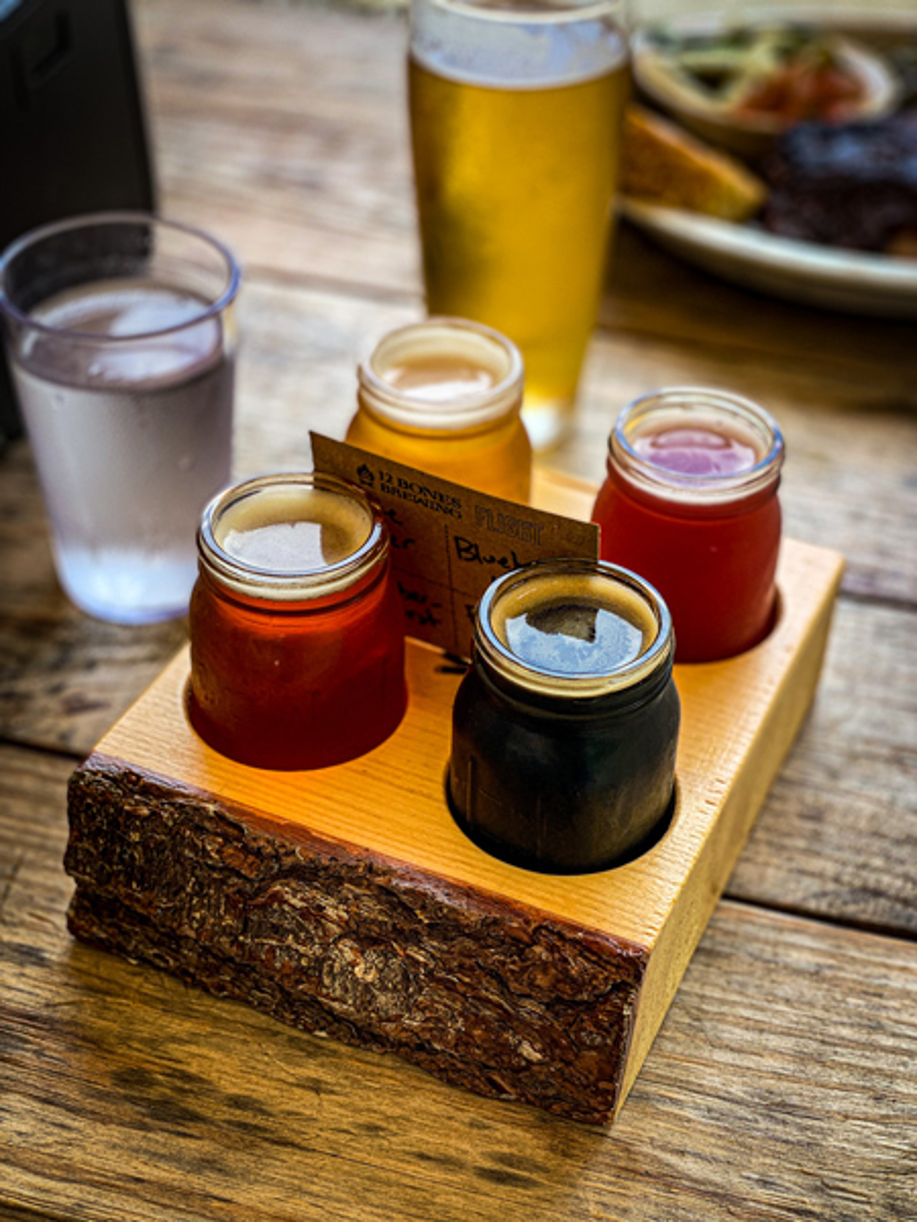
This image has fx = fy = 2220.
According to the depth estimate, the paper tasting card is 66.0 cm from the camera.
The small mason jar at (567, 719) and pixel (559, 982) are 7.8 cm apart.
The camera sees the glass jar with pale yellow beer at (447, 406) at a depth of 67.1 cm.
